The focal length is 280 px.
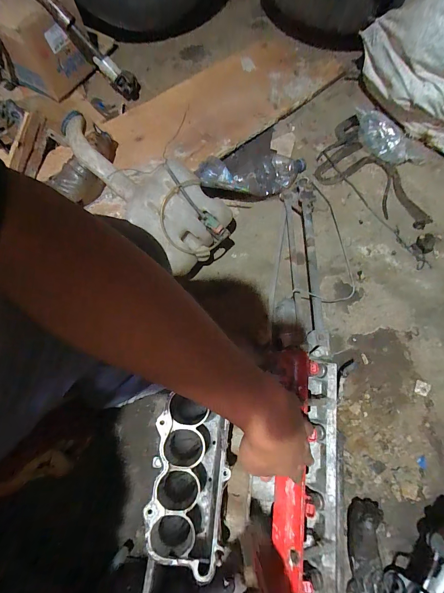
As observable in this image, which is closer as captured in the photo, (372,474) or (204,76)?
(372,474)

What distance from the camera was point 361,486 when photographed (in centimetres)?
57.2

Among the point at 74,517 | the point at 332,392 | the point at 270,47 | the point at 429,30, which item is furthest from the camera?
the point at 270,47

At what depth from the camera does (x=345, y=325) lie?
2.176 feet

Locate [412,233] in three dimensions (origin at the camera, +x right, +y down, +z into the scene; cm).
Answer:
(47.4, -15.6, 70.2)

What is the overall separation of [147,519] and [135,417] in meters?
0.256

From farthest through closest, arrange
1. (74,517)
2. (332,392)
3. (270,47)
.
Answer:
(270,47), (74,517), (332,392)

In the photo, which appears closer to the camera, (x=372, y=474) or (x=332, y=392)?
(x=332, y=392)

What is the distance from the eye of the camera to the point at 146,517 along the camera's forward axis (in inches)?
15.33

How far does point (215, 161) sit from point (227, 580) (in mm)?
857

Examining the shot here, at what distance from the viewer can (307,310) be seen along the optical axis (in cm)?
68.4

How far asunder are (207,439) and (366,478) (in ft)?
1.184

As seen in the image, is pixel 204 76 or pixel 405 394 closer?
pixel 405 394

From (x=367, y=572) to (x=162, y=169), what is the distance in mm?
849

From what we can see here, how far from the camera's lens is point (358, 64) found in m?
0.806

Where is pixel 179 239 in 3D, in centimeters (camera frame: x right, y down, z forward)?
(-9.5, -12.8, 62.7)

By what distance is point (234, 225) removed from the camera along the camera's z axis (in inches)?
28.48

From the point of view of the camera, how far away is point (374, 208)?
733 millimetres

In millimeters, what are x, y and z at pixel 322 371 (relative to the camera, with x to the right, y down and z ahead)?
(162, 120, 457)

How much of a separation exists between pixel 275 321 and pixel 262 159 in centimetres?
43.0

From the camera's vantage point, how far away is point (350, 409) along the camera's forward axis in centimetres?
61.3

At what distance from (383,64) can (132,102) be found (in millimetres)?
707

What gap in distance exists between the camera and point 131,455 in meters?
0.603
